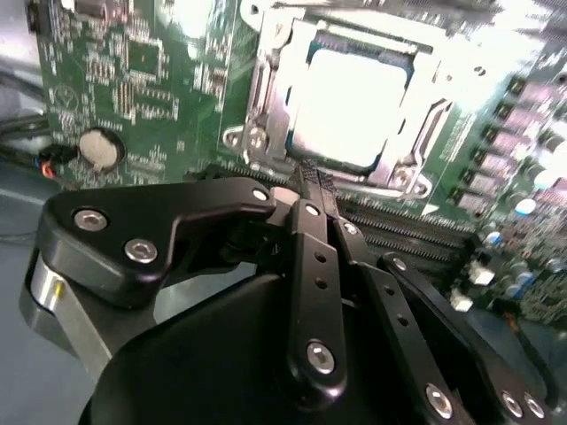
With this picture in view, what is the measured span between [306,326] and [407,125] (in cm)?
11.1

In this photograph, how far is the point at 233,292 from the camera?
7.9 cm

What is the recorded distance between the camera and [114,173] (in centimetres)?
19.0

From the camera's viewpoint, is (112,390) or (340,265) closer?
(112,390)

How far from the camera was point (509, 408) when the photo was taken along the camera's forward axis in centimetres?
7.4

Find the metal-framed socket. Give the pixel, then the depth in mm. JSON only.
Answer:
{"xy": [266, 96], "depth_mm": 151}

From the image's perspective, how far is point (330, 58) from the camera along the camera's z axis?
0.138 metres

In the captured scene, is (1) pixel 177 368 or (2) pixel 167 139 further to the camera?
(2) pixel 167 139

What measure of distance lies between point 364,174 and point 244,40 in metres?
0.079

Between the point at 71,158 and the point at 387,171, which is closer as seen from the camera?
the point at 387,171

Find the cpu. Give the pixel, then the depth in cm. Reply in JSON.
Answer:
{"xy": [354, 102], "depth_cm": 14.5}

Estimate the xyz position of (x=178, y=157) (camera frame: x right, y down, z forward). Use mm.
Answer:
(-53, -27, 179)

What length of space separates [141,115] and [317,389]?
155mm

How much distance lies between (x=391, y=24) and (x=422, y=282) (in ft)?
0.317

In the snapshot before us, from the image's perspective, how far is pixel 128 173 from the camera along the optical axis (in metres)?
0.189

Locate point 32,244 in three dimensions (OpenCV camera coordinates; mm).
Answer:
(-123, 17, 172)

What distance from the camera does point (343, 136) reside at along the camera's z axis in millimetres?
153

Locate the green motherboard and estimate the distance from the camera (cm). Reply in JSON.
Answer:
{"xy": [133, 71], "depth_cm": 16.0}

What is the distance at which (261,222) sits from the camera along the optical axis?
109 millimetres

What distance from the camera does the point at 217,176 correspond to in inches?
6.95
